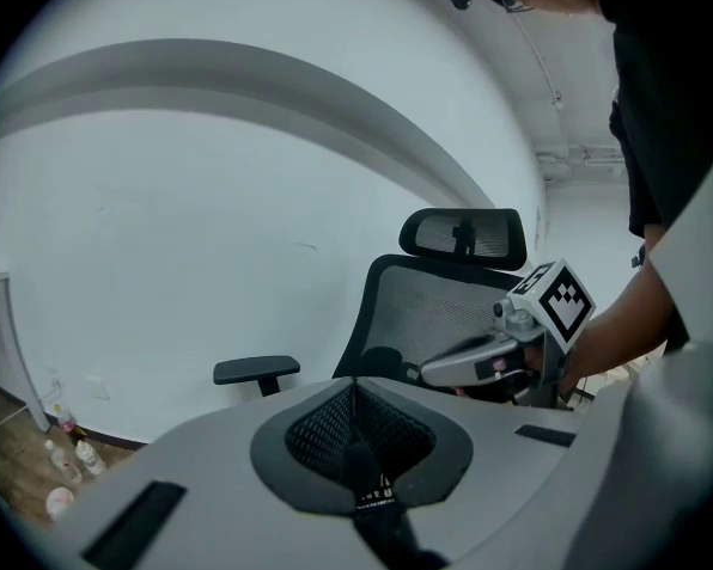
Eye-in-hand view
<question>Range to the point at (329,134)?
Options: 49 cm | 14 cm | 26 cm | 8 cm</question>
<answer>49 cm</answer>
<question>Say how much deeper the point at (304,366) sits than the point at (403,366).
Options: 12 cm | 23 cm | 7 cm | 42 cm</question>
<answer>12 cm</answer>
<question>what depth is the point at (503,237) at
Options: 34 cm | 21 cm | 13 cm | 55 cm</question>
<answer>34 cm</answer>
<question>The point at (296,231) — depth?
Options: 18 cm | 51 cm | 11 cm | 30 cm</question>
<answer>51 cm</answer>
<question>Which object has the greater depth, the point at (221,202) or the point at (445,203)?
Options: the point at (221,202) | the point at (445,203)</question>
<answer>the point at (445,203)</answer>
